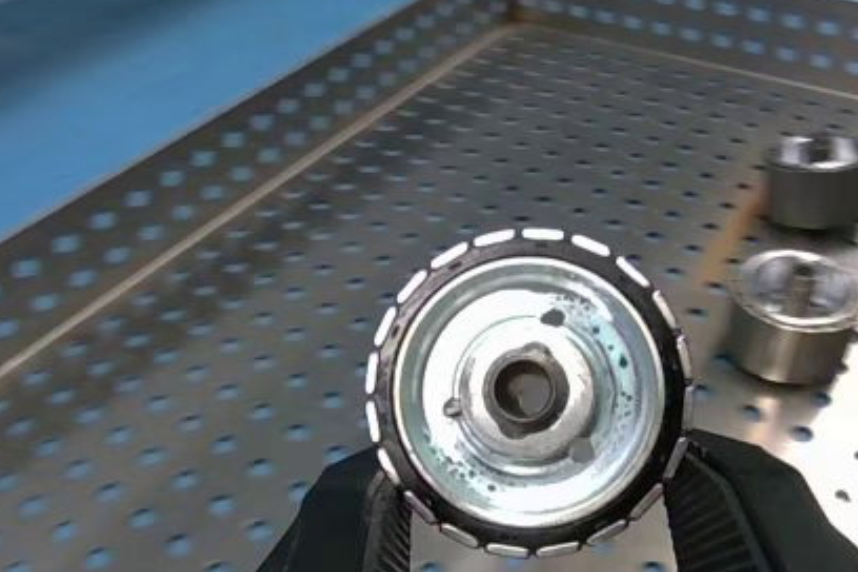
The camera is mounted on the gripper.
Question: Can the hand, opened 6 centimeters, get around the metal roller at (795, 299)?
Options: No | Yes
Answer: Yes

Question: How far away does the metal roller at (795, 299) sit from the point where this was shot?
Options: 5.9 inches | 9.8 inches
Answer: 9.8 inches

